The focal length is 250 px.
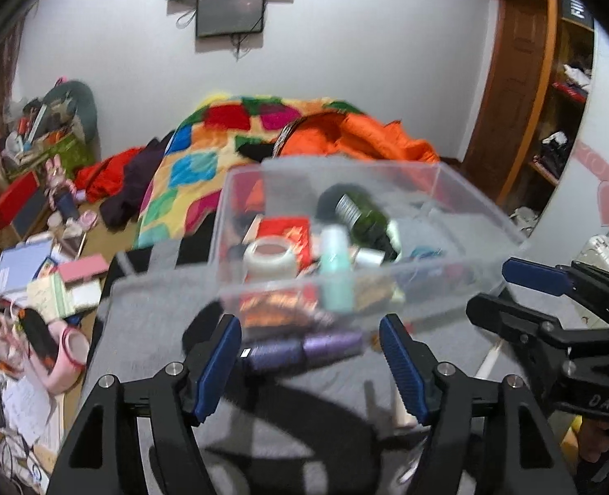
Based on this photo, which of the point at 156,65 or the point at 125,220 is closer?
the point at 125,220

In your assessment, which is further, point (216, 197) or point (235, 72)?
point (235, 72)

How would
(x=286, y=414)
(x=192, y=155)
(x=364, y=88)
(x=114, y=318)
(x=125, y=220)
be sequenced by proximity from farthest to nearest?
(x=364, y=88) > (x=125, y=220) > (x=192, y=155) > (x=114, y=318) > (x=286, y=414)

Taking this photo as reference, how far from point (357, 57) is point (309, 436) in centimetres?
188.3

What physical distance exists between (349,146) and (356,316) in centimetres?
41.7

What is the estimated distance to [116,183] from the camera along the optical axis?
778 mm

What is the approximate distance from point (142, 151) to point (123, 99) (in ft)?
2.740

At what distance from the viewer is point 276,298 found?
0.137 m

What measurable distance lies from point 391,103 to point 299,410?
2032 mm

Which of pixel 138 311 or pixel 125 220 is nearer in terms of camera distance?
pixel 138 311

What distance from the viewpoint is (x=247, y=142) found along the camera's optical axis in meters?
0.647

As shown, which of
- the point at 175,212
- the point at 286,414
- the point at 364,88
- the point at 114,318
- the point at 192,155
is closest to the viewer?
the point at 286,414

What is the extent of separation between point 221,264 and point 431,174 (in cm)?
26.4

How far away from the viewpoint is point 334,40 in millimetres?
1216

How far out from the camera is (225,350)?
9.1 cm

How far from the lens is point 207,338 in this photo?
173 millimetres

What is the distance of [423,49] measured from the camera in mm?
1301

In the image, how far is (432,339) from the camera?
175mm

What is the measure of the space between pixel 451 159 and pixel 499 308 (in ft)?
8.520

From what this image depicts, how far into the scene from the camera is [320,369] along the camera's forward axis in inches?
6.27

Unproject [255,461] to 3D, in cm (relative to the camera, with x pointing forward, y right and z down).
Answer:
(10.7, -3.0, 12.5)

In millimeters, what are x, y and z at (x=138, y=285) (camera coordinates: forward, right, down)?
(204, -160, 35)

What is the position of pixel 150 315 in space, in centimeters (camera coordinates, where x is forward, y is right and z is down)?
(18.4, -13.4, 5.8)
